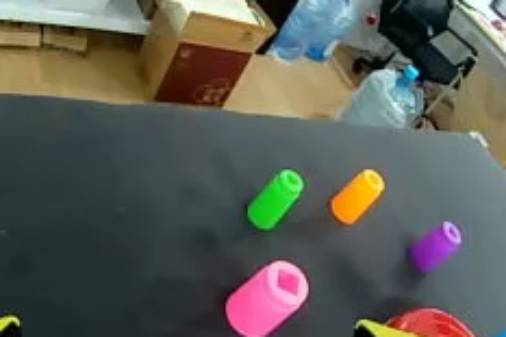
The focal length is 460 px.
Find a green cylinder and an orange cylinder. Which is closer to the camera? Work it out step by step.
Green cylinder: pixel (279, 194), depth ≈ 37.9 cm
Orange cylinder: pixel (357, 196), depth ≈ 43.7 cm
Comparison: 37.9 < 43.7
Closer to the camera: green cylinder
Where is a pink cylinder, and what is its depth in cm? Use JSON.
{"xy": [274, 292], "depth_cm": 29.5}
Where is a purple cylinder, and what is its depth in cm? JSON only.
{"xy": [439, 244], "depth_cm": 44.3}
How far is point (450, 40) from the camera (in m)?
2.435
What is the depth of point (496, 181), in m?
0.715
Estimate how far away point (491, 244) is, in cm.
55.8
